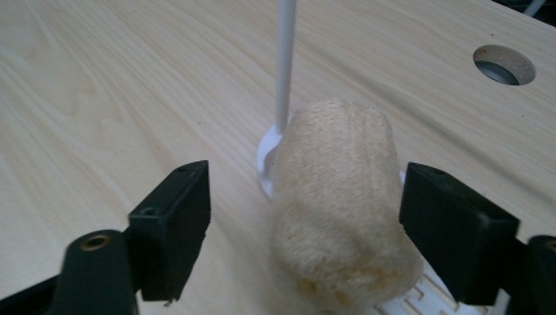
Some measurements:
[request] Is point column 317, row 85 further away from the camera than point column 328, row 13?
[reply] no
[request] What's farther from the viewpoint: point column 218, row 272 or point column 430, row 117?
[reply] point column 430, row 117
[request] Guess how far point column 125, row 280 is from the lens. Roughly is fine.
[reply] 0.05 m
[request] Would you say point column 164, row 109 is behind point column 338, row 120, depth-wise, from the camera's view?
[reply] yes
